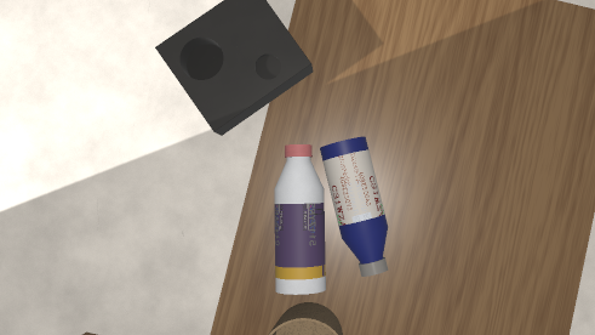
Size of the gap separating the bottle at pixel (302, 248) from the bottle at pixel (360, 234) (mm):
6 mm
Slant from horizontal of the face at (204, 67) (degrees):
0 deg
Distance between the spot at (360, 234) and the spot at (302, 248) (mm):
62 mm
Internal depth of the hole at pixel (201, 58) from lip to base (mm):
28 mm
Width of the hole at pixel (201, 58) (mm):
47 mm
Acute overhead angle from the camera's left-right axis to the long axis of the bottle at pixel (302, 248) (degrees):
89 deg
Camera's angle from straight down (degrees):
5 deg
